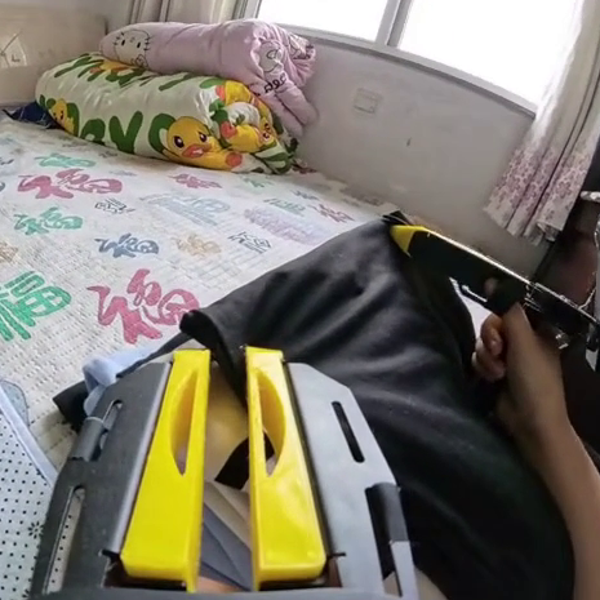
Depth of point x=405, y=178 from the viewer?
around 1950 millimeters
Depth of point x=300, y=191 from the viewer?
around 1604 millimeters
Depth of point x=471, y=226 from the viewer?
around 1825 millimeters
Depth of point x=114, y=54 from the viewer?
around 1665 millimeters
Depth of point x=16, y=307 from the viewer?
around 421 millimeters
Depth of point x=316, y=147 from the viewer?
around 2129 millimeters
